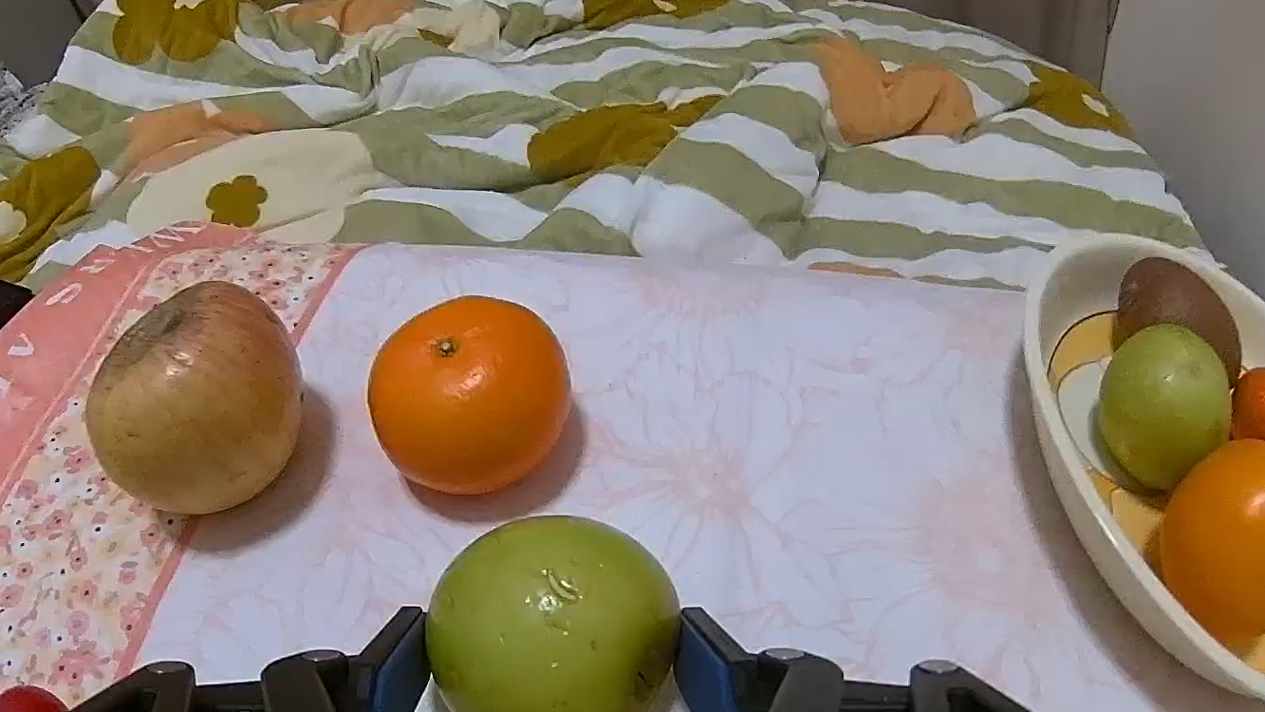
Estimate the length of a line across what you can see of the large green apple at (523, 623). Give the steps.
Physical size ≈ 4.7 cm
Opposite edges: (439, 581), (658, 690)
Size in the image = √((658 − 439)² + (690 − 581)²) = 245 px
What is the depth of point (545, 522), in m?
0.137
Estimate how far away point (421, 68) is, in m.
0.757
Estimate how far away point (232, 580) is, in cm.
19.9
